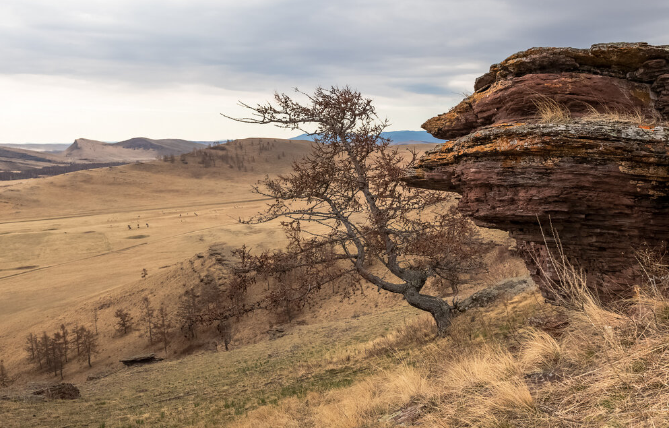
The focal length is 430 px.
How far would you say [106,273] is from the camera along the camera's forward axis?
4523cm

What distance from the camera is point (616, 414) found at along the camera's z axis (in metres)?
3.26

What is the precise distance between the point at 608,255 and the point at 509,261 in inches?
590

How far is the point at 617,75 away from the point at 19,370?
34066mm

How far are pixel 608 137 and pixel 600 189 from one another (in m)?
0.78

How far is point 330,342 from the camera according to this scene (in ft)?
59.8

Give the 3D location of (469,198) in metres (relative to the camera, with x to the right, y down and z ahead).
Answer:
(2.46, -0.27, 7.90)

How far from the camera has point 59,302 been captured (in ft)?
122

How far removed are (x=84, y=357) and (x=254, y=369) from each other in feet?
60.4

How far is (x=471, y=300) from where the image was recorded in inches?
527

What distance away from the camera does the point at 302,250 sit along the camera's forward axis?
39.4ft

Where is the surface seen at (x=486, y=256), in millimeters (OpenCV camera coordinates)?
(8647, 2438, 24552)

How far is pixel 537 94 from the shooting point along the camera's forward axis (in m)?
7.42

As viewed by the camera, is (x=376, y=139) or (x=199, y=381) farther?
(x=199, y=381)

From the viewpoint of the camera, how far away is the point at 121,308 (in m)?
32.6

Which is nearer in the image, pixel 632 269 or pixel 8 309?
pixel 632 269

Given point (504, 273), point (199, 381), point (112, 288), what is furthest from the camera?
point (112, 288)

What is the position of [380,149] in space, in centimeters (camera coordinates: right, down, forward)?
(131, -182, 1249)

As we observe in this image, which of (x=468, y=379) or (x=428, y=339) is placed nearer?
(x=468, y=379)

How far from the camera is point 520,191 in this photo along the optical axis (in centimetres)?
716

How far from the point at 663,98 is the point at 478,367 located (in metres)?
5.33

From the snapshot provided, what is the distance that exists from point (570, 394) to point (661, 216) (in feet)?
14.3

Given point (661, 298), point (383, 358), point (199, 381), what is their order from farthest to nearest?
point (199, 381)
point (383, 358)
point (661, 298)
